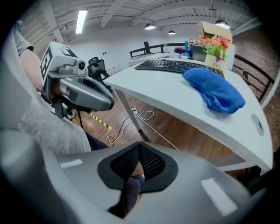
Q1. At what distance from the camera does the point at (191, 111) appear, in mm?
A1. About 100 mm

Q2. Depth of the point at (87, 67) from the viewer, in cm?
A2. About 126.5 cm

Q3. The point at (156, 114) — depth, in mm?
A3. About 1038 mm

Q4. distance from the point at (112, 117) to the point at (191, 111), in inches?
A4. About 50.9 in

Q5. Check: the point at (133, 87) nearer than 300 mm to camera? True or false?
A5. True

